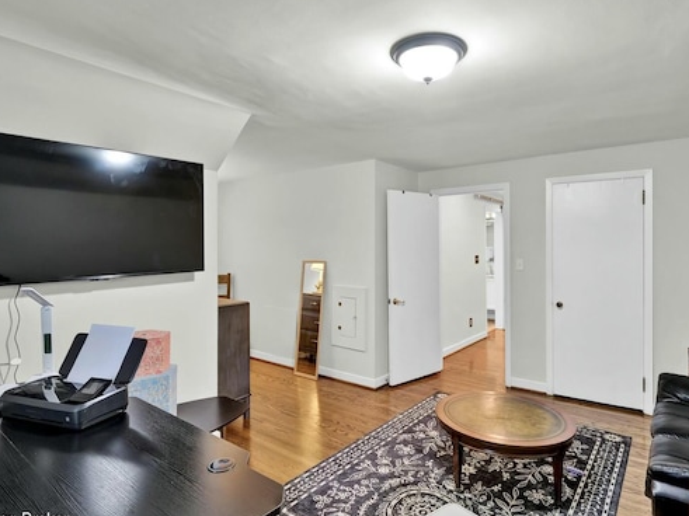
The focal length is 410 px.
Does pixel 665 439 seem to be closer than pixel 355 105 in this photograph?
Yes

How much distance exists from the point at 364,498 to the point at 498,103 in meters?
2.52

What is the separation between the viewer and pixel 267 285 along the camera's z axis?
534 cm

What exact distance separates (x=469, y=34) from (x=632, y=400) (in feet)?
11.4

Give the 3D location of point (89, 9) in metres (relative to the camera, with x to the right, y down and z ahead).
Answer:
(-0.98, -0.96, 1.61)

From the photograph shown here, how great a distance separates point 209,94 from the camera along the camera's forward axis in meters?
2.46

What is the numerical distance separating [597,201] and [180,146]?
353 cm

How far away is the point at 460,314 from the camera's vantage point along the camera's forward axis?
582 cm

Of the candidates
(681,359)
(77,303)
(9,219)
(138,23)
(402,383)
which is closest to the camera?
(138,23)

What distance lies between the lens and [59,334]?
7.78ft

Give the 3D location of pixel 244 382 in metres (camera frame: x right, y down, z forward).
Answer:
(-0.88, 1.11, 3.76)

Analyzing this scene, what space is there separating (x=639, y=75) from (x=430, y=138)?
5.11ft

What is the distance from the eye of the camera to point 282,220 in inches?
203

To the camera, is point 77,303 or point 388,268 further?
point 388,268

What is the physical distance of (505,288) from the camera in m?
4.24

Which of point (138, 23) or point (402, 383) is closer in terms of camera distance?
point (138, 23)

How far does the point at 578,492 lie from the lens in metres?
2.37

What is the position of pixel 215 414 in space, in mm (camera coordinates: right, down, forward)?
(-837, 1019, 2765)

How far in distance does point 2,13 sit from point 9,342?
1526 millimetres

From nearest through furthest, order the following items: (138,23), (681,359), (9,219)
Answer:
(138,23)
(9,219)
(681,359)

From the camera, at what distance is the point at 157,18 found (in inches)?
65.7

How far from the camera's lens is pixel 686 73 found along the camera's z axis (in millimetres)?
2075

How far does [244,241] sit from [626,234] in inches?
171
